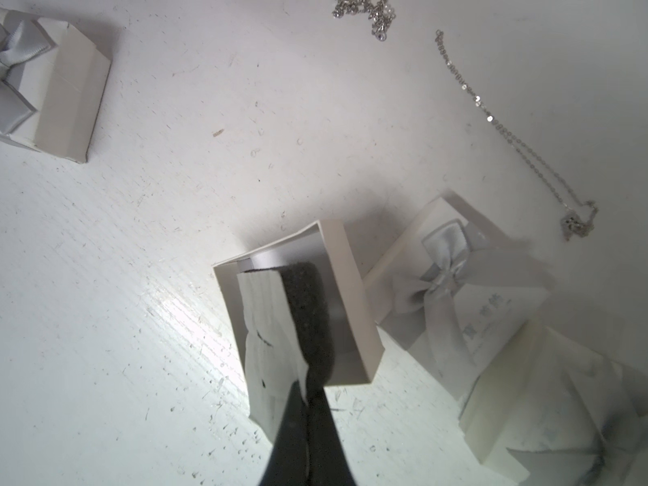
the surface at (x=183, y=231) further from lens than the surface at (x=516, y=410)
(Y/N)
Y.

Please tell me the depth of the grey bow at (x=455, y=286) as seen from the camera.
Somewhere near 15.0 cm.

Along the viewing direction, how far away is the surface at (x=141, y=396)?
The depth is 17.9 cm.

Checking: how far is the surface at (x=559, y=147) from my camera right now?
About 18.3 cm.

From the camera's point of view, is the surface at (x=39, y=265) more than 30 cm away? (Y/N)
N.

